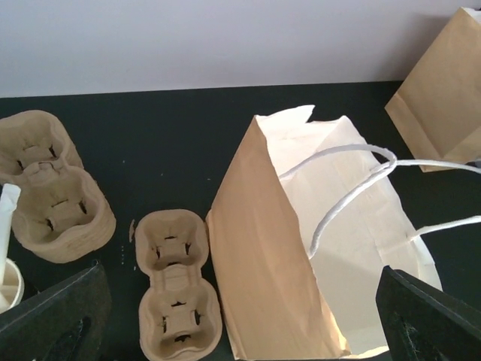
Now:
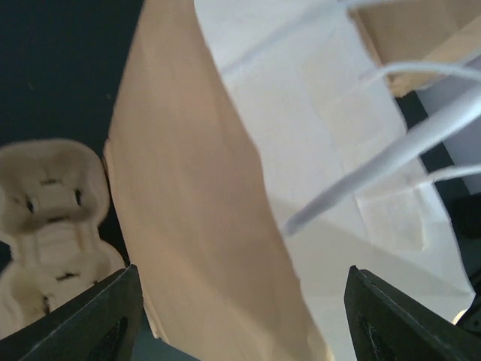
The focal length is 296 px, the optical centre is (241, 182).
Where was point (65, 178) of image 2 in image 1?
[179, 235]
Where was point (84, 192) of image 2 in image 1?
[191, 245]
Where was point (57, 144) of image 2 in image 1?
[178, 212]
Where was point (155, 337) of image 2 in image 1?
[236, 359]
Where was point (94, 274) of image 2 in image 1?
[195, 304]
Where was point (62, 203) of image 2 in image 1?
[176, 252]
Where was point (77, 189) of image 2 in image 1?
[186, 243]
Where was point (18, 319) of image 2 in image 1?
[152, 325]
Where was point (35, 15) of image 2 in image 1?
[167, 130]
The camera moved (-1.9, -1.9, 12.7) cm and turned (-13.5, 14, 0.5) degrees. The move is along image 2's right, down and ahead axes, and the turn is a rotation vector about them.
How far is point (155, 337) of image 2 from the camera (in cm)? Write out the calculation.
Same point in image 1: (236, 359)
Lens distortion: small
With the camera's turn undone = (236, 359) rotated by (13.5, -14, -0.5) degrees = (167, 279)
Disparity in y = 279 - 337 = -58 px
Pixels from centre = 279 - 182 = 97 px
Depth = (focal length · move down - pixels from centre · move ahead) / disparity = (296 · (-1.9) - 97 · 12.7) / (-58) = (-562.4 - 1231.9) / (-58) = -1794.3 / (-58) = 30.9 cm
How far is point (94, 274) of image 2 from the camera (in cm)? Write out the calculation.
Same point in image 1: (195, 304)
Lens distortion: small
With the camera's turn undone = (195, 304) rotated by (13.5, -14, -0.5) degrees = (123, 234)
Disparity in y = 234 - 274 = -40 px
Pixels from centre = 234 - 182 = 52 px
Depth = (focal length · move down - pixels from centre · move ahead) / disparity = (296 · (-1.9) - 52 · 12.7) / (-40) = (-562.4 - 660.4) / (-40) = -1222.8 / (-40) = 30.6 cm
